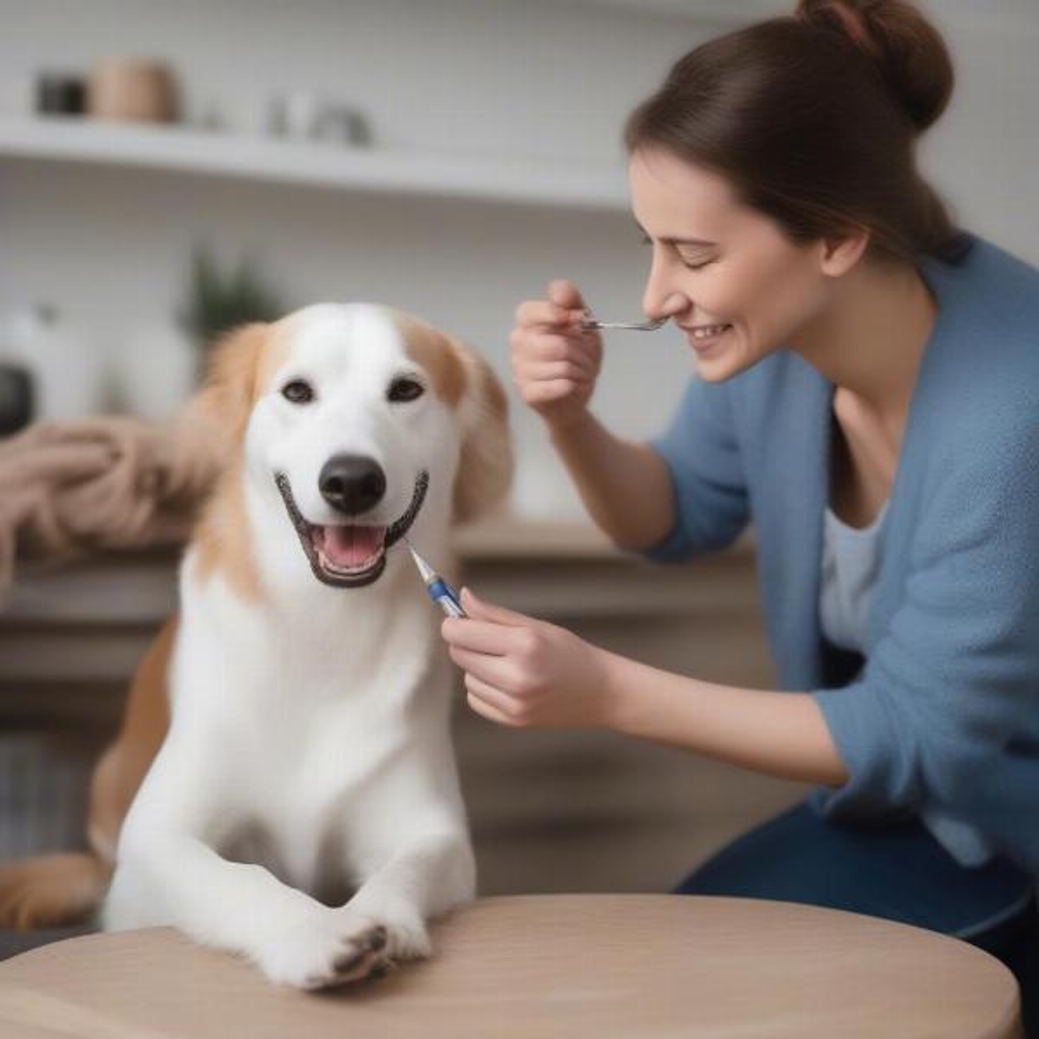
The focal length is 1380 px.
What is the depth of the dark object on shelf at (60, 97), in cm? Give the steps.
Edge pixels: (34, 94), (88, 94)
Real size ≈ 8.2 cm
Size in pixels = 88 - 34 = 54 px
Distance from the camera = focal length × real size / size in pixels = 1380 × 8.2 / 54 = 209.6 cm
